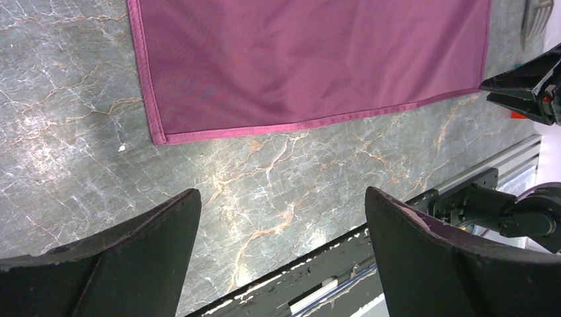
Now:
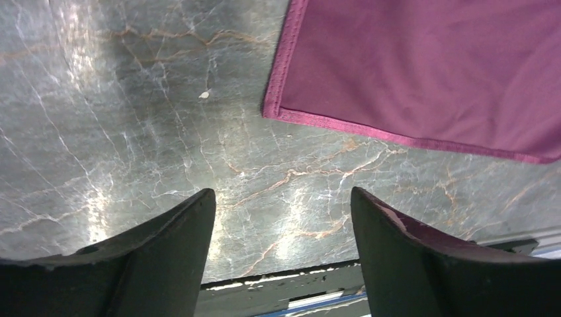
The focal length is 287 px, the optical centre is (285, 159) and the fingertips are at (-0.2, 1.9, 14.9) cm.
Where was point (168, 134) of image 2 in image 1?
[107, 186]
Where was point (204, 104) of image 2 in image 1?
[125, 155]
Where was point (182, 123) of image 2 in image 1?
[114, 173]
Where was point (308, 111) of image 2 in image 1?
[192, 130]
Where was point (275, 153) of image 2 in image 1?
[198, 172]
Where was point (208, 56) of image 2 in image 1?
[112, 121]
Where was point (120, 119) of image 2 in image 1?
[66, 187]
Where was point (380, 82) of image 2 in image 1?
[237, 91]
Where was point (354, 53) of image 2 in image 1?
[200, 77]
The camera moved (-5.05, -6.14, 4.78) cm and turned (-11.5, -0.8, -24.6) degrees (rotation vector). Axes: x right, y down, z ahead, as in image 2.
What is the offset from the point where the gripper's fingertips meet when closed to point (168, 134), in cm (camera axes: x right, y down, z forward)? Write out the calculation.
In image 1: (107, 186)
Lens distortion: small
With the camera's turn undone = (107, 186) rotated by (11.5, 0.8, 24.6) degrees = (125, 53)
Disparity in y = 53 − 134 = -81 px
Pixels from centre = 53 − 159 = -106 px
Depth = (focal length × move down − pixels from centre × move ahead) / disparity = (287 × (-6.14) − (-106) × 4.78) / (-81) = (-1762.18 − (-506.68)) / (-81) = -1255.5 / (-81) = 15.5 cm
Right of the camera = (x − centre x) × depth / focal length = (168 − 285) × 15.5 / 287 = -6.3 cm
Down from the camera = (y − centre y) × depth / focal length = (134 − 159) × 15.5 / 287 = -1.4 cm
From the fingertips = (right, down, depth) − fingertips = (-6.3, -1.4, 15.5) − (-0.2, 1.9, 14.9) = (-6.1, -3.3, 0.6) cm
Would closing now pinch that exact spot? no
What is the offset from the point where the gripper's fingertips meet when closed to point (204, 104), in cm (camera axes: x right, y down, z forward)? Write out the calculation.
In image 1: (125, 155)
Lens distortion: small
With the camera's turn undone = (125, 155) rotated by (11.5, 0.8, 24.6) degrees = (152, 29)
Disparity in y = 29 − 104 = -75 px
Pixels from centre = 29 − 159 = -130 px
Depth = (focal length × move down − pixels from centre × move ahead) / disparity = (287 × (-6.14) − (-130) × 4.78) / (-75) = (-1762.18 − (-621.4)) / (-75) = -1140.78 / (-75) = 15.2 cm
Right of the camera = (x − centre x) × depth / focal length = (204 − 285) × 15.2 / 287 = -4.3 cm
Down from the camera = (y − centre y) × depth / focal length = (104 − 159) × 15.2 / 287 = -2.9 cm
From the fingertips = (right, down, depth) − fingertips = (-4.3, -2.9, 15.2) − (-0.2, 1.9, 14.9) = (-4.1, -4.8, 0.3) cm
Would closing now pinch that exact spot? no
